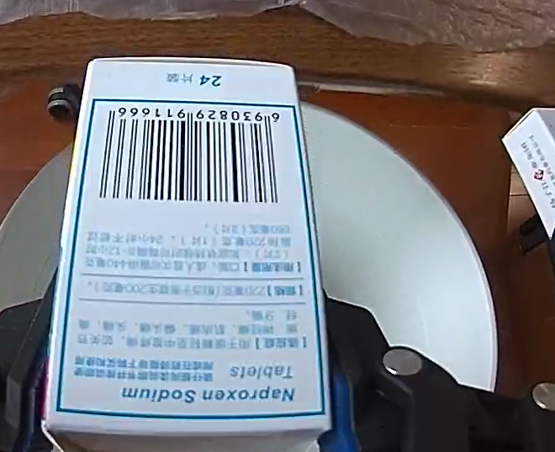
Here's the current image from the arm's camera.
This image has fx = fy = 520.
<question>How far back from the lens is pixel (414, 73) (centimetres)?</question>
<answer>Approximately 20.0 centimetres.</answer>
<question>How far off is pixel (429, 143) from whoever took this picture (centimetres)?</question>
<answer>About 129.6 centimetres.</answer>
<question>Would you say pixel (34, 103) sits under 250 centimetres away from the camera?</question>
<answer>yes</answer>
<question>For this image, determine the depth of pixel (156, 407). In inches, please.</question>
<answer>It's 2.8 inches away.</answer>
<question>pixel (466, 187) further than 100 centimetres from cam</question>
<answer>yes</answer>
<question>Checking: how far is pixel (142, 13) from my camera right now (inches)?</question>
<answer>Roughly 6.9 inches.</answer>
